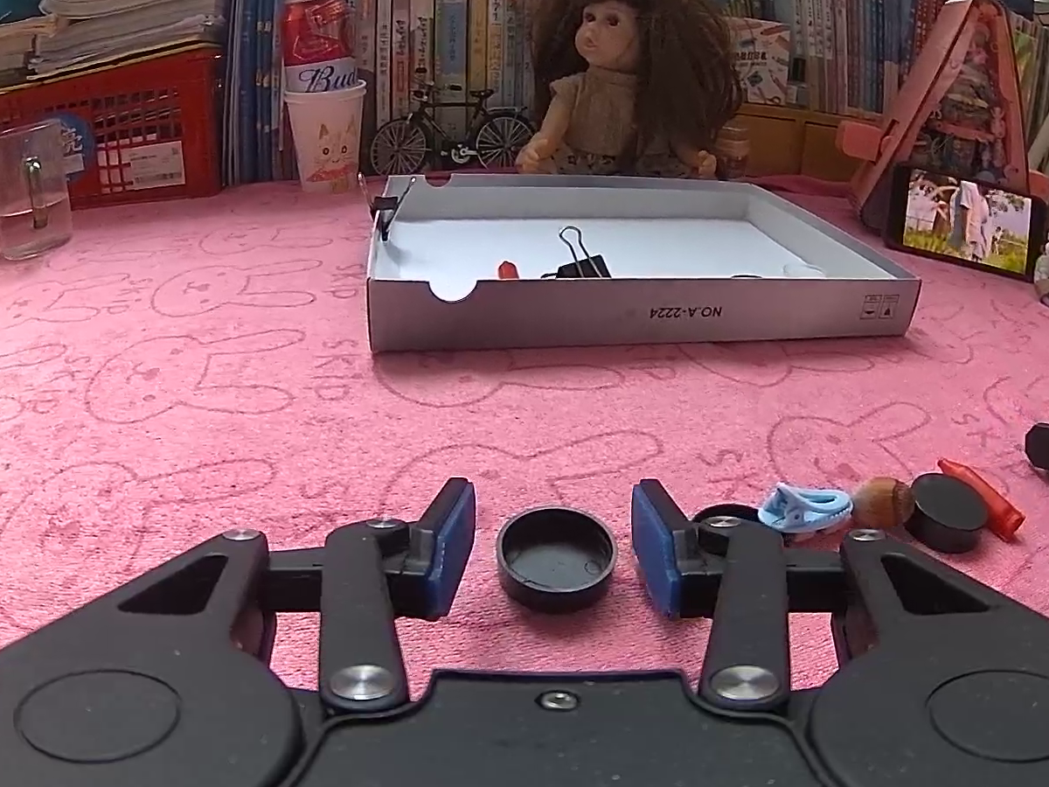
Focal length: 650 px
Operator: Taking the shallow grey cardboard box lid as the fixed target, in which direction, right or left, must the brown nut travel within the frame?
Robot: left
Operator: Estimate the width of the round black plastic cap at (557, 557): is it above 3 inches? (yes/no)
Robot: no
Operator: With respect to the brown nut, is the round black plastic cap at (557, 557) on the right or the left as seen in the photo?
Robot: left
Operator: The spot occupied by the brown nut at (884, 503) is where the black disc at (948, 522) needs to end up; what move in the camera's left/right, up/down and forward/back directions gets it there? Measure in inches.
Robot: 0.9 inches to the left, 0.3 inches up, 0.3 inches forward
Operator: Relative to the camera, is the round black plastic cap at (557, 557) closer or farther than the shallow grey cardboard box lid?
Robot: closer
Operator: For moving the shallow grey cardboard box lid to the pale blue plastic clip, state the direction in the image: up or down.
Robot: down
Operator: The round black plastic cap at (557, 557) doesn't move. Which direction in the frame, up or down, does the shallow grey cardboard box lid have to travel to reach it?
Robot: down
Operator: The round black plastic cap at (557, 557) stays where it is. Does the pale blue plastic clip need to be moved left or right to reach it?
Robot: left
